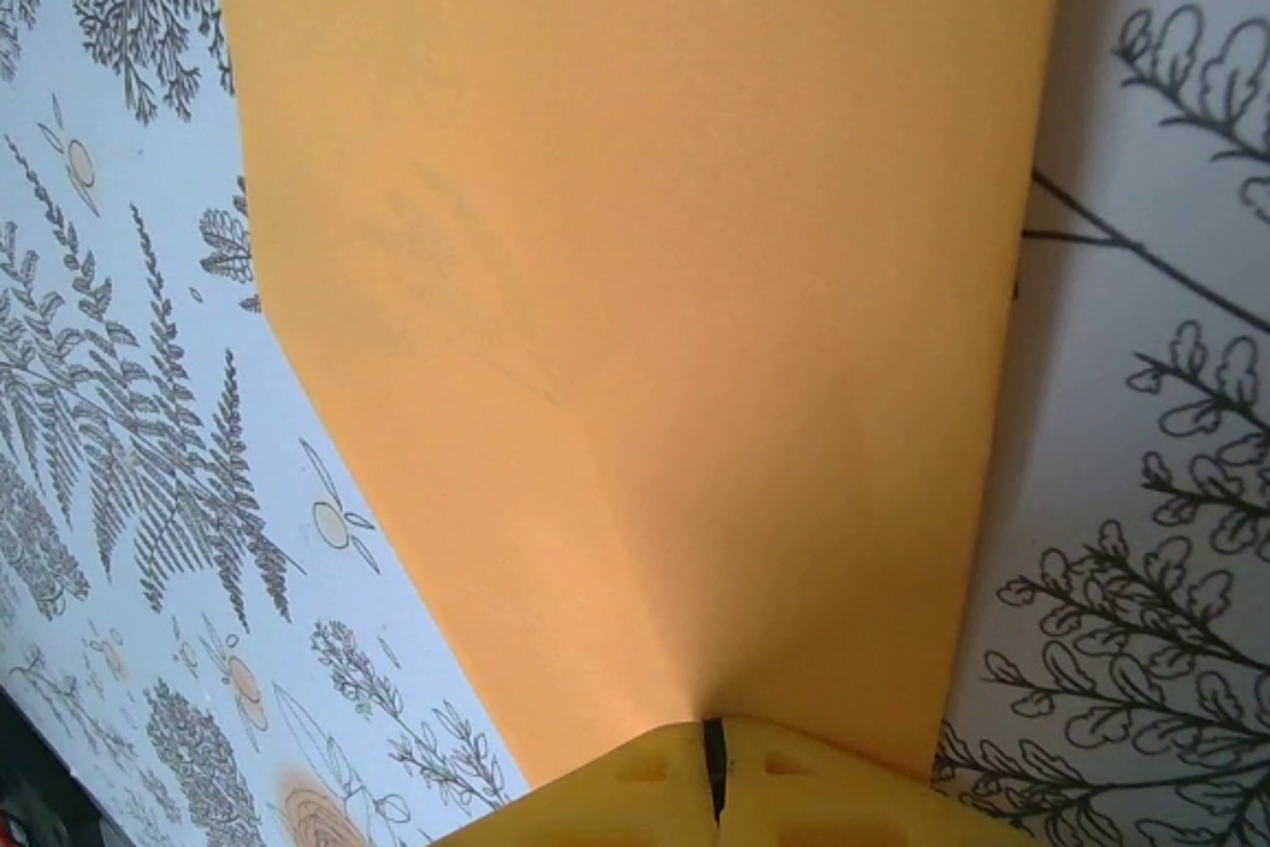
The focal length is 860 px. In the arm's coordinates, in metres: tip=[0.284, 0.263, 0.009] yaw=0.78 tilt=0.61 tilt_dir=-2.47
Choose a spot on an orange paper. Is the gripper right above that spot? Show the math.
Orange paper: pixel (637, 205)
Going straight down, the gripper lands at: (719, 766)
Gap right in the picture ≈ -0.007 m
Gap up in the picture ≈ 0.059 m
Picture right, in the arm's axes = (cos(yaw), sin(yaw)) = (cos(0.78), sin(0.78)) = (0.711, 0.703)
Picture up, in the arm's axes = (-sin(yaw), cos(yaw)) = (-0.703, 0.711)
Move = gap right · picture right + gap up · picture up = -0.007 · (0.711, 0.703) + 0.059 · (-0.703, 0.711) = (-0.046, 0.037) m
New position = tip + move = (0.284, 0.263) + (-0.046, 0.037) = (0.238, 0.300) m
Distance to move = √((-0.046)² + 0.037²) = 0.059 m
Lined up (within 0.02 m)? 0.059 ≥ 0.02, so no
